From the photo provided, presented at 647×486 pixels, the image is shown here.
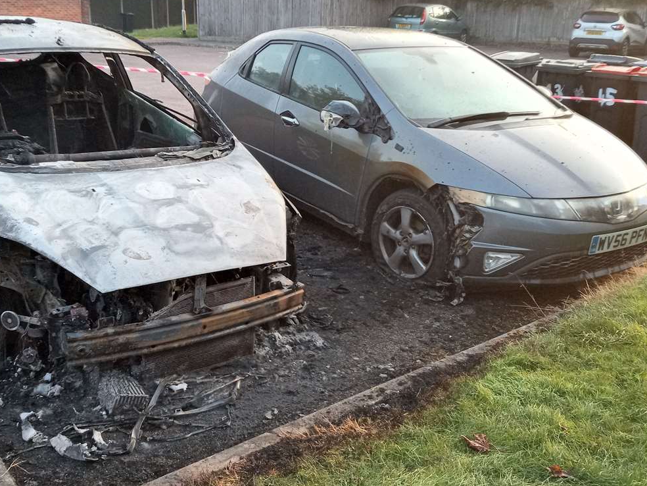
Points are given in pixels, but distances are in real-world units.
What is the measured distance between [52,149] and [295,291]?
2.33 m

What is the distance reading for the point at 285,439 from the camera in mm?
3360

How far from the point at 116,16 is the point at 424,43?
121 ft

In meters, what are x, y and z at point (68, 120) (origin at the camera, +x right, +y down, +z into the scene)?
(-1.90, -0.91, 5.37)

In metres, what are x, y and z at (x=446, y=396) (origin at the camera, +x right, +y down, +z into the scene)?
(0.62, 0.77, 3.78)

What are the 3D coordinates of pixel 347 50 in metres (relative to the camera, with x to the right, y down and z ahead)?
(0.19, -1.53, 5.81)

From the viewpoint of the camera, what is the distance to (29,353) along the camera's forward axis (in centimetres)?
374

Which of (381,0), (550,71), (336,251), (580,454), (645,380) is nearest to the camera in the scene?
(580,454)

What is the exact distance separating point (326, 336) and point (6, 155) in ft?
7.35

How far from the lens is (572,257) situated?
4871mm

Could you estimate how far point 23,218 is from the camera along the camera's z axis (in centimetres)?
350

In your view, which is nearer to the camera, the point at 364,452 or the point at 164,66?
the point at 364,452

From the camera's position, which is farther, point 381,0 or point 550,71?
point 381,0

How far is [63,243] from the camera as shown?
341 cm

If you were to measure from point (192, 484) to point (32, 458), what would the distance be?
0.82m

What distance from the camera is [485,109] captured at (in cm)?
565

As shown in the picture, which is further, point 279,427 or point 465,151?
point 465,151

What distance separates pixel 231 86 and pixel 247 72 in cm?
23

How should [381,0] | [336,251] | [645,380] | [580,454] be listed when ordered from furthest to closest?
[381,0], [336,251], [645,380], [580,454]

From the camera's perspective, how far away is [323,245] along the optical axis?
20.5 ft

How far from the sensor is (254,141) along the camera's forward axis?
21.6 ft

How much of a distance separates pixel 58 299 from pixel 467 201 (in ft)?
8.74

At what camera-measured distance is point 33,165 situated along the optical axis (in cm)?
406
